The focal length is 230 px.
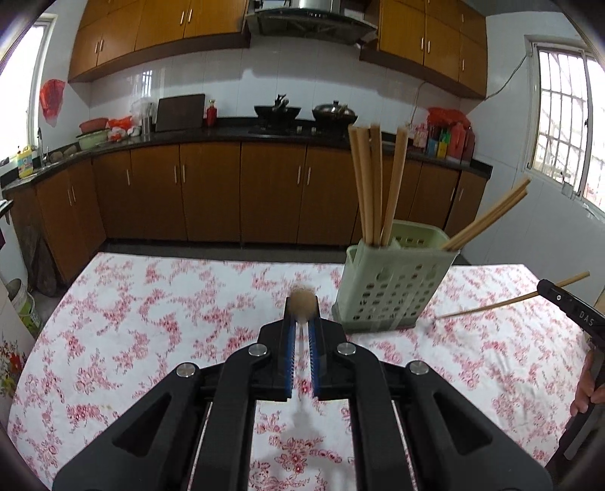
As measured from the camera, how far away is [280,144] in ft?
4.087

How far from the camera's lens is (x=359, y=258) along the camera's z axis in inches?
9.45

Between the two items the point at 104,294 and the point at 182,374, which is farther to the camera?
the point at 104,294

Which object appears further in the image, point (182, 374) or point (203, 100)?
point (203, 100)

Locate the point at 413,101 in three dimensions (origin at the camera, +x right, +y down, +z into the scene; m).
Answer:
(1.003, -1.293, 1.630)

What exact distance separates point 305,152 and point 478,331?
124.0 cm

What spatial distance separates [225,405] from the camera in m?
0.049

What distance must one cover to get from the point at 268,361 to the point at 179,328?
25.9 cm

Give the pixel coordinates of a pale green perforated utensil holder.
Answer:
(393, 287)

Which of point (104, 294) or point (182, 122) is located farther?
point (182, 122)

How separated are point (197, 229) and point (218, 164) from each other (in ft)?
1.559

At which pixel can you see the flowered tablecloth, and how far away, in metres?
[151, 321], 0.267 metres

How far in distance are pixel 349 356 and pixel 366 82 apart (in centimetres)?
209.1

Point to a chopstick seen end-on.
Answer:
(301, 304)

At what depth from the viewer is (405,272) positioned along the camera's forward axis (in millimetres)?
248

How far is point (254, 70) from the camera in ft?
4.658

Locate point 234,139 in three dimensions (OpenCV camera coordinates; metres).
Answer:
(-0.385, -0.607, 1.196)

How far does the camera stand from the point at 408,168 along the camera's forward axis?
1389mm

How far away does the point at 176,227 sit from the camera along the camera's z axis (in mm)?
1439

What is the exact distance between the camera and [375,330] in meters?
0.306
